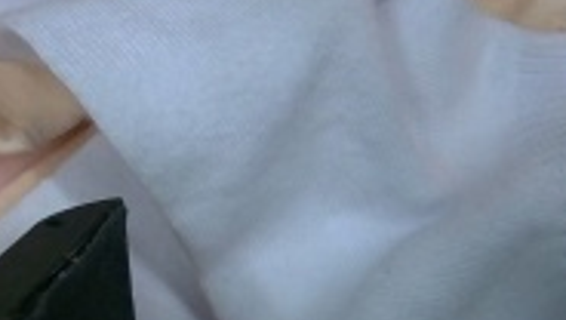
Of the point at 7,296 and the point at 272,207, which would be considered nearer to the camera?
the point at 7,296

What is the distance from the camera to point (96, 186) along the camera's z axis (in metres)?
0.130

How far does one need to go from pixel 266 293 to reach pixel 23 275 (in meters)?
0.042

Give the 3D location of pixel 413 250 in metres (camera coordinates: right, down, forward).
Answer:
(0.021, 0.015, 0.107)

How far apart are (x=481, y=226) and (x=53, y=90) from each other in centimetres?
8.6

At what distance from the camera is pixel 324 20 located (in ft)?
0.340

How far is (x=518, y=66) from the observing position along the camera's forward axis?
118mm

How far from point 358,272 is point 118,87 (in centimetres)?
4.7

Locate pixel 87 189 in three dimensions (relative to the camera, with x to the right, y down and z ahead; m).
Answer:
(-0.037, 0.006, 0.132)

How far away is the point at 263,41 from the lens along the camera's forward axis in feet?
0.335

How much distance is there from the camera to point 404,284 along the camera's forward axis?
10.4 centimetres

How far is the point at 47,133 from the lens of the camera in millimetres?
135

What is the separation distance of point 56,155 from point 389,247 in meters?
0.072

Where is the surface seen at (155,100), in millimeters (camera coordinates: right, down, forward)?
(-18, -8, 98)

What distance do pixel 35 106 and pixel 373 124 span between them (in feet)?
0.227

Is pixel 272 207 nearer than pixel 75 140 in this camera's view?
Yes

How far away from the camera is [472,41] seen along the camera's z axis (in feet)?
0.379

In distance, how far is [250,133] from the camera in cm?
10.2

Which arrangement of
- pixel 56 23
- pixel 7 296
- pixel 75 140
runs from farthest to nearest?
pixel 75 140, pixel 56 23, pixel 7 296

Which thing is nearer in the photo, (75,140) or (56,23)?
(56,23)

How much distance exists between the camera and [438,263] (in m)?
0.105

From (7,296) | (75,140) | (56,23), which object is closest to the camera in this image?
(7,296)
